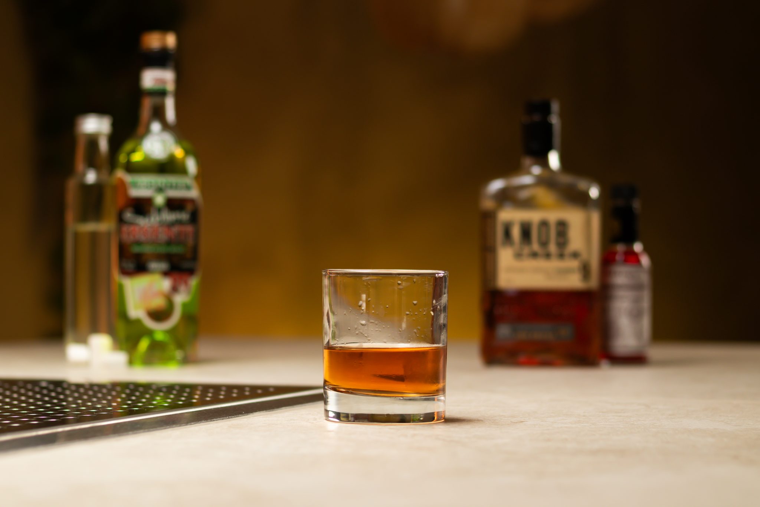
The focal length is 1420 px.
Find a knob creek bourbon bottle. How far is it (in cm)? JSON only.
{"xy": [540, 255], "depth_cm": 126.2}
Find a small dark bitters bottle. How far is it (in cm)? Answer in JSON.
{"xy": [626, 283], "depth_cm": 129.3}
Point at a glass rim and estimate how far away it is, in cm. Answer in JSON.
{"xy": [386, 272], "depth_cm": 91.8}
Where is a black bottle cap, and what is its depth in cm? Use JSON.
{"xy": [540, 127], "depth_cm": 128.2}
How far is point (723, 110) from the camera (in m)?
1.633
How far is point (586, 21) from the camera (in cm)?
165.0
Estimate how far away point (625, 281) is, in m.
1.292
